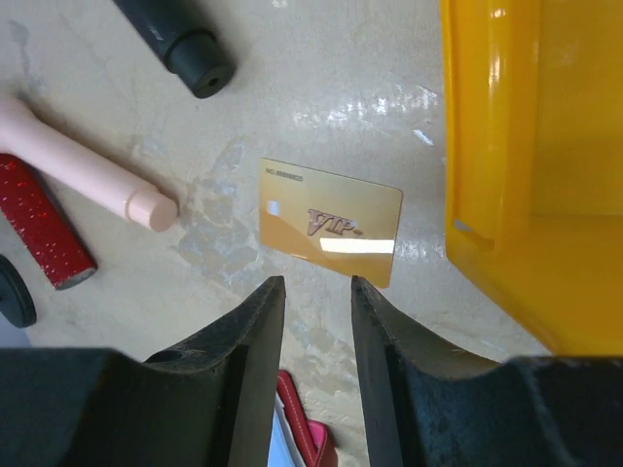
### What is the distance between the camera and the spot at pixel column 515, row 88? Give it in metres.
0.102 metres

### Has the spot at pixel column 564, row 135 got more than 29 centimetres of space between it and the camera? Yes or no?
No

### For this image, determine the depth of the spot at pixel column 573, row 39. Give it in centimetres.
12.2 centimetres

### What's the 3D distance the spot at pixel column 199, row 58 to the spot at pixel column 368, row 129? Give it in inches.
3.5 inches

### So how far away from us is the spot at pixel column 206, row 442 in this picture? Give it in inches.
2.4 inches

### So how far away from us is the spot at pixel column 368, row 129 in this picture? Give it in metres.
0.173 metres

